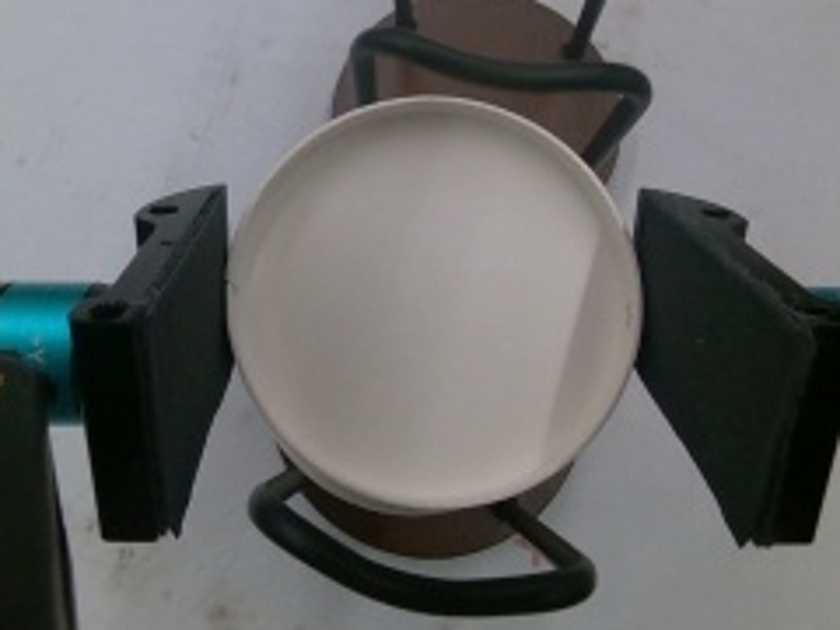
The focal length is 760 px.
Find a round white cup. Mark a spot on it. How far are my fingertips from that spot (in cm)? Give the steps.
Where the fingertips would meet: pixel (429, 285), depth ≈ 11.4 cm
Round white cup: pixel (435, 323), depth ≈ 10.0 cm
Forward = object depth - fingertip depth = 10.0 - 11.4 = -1.4 cm
Right of the fingertips ≈ 0.0 cm
Down from the fingertips ≈ 0.4 cm
Total distance = √(forward² + right² + down²) = √((-1.4)² + 0.0² + 0.4²) = 1.5 cm
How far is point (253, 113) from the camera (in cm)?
30.1
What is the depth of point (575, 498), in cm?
25.8
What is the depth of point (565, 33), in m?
0.290
